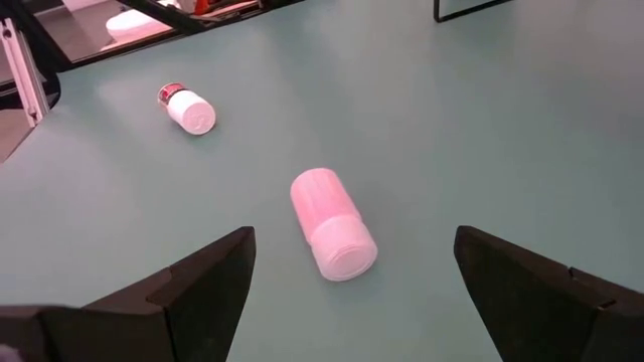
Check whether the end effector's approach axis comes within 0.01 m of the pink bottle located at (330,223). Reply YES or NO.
NO.
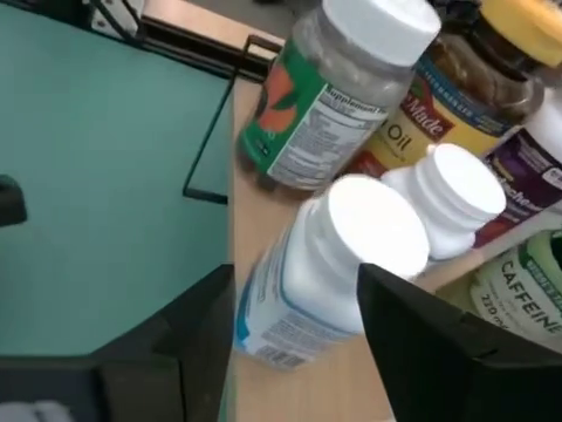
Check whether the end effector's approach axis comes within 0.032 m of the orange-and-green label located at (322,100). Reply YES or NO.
NO.
